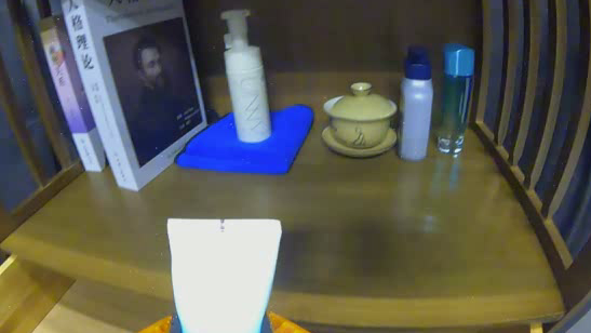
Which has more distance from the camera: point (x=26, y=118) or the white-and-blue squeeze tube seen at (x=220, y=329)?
point (x=26, y=118)
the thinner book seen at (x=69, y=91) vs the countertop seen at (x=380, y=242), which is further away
the thinner book
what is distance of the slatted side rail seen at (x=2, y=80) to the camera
11.0 inches
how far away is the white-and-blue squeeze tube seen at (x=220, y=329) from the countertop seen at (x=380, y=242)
7.7 inches
